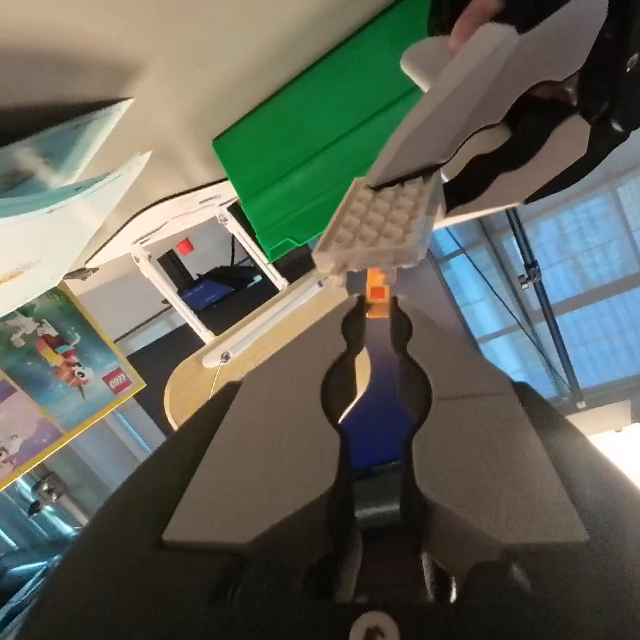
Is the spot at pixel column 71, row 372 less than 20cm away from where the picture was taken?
No
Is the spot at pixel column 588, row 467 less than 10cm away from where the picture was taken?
Yes
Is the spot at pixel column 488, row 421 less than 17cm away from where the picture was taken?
Yes
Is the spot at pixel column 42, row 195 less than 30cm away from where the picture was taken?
Yes
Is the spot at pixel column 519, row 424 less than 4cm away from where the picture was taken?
No
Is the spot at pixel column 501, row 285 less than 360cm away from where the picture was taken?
Yes
